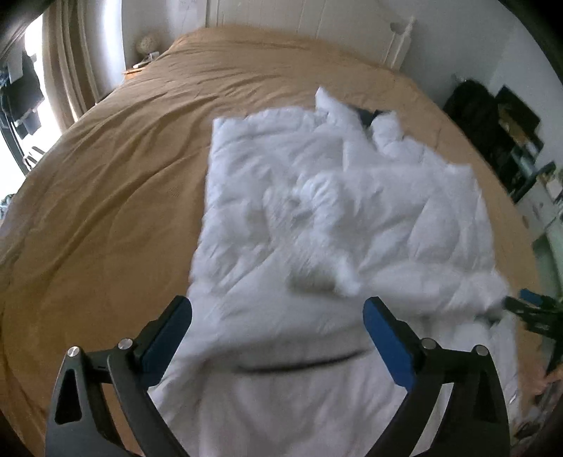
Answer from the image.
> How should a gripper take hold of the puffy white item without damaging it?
Gently pinch a fold of its fabric.
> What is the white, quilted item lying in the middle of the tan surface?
A puffer jacket.
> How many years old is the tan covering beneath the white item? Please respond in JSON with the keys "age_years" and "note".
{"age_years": null, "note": "The age of the covering cannot be determined from the photo."}
> How far apart are the tan bed located at (105, 197) and the white puffer jacket located at (334, 218) in real space, point to point?
I'd say 29 cm.
